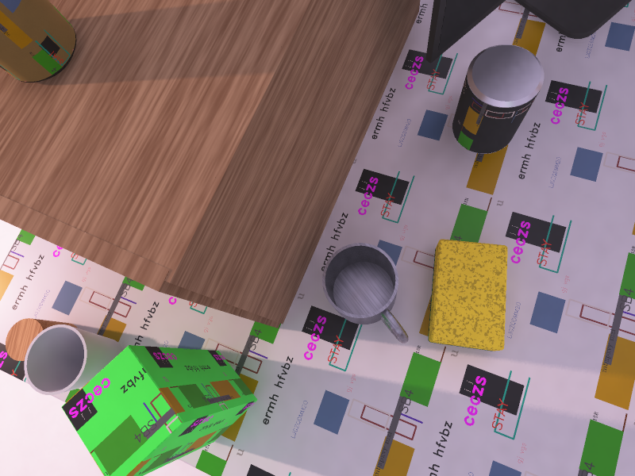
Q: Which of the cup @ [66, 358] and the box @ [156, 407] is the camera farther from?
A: I think the cup.
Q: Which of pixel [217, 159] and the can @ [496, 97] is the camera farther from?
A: I think the can @ [496, 97].
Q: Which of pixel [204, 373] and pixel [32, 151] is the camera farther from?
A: I think pixel [204, 373].
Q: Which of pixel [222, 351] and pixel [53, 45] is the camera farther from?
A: I think pixel [222, 351].
